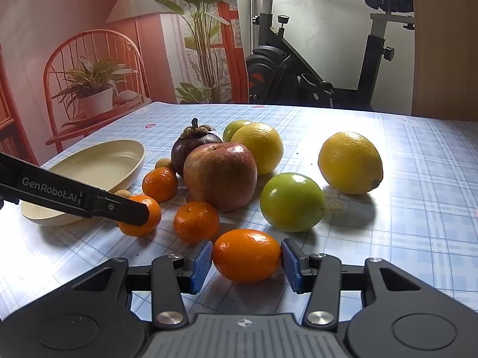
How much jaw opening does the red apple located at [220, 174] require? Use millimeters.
~63 millimeters
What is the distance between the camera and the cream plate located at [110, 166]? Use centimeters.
~34.6 centimeters
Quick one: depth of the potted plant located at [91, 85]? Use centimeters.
~79.1 centimeters
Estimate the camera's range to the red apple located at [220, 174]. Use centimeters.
~20.2 centimeters
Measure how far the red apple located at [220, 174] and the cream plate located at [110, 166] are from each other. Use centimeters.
~23.2 centimeters
